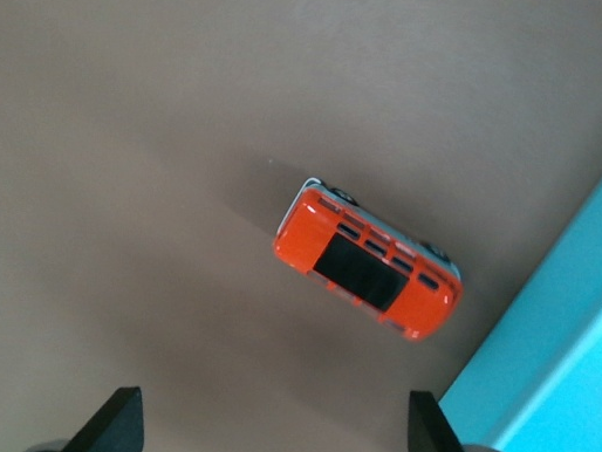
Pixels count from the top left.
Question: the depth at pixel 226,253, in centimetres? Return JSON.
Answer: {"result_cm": 33.1}

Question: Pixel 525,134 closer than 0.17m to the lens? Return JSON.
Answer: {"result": false}

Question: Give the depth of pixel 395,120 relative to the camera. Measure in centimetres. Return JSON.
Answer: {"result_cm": 29.0}

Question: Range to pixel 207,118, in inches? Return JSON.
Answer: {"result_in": 12.2}

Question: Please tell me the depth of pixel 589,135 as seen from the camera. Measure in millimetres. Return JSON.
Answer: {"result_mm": 271}

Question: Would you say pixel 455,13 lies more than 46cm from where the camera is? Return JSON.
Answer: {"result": false}

